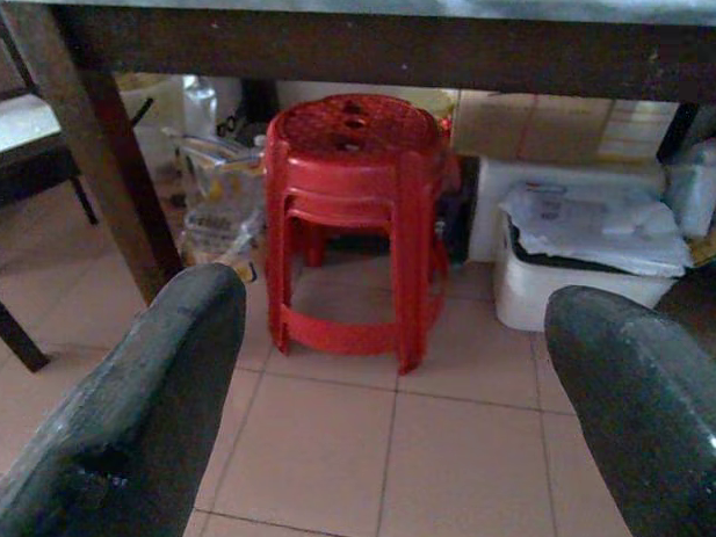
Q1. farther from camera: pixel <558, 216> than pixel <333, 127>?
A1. yes

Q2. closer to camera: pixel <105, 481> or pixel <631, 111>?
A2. pixel <105, 481>

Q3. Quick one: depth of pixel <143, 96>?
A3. 1037 mm

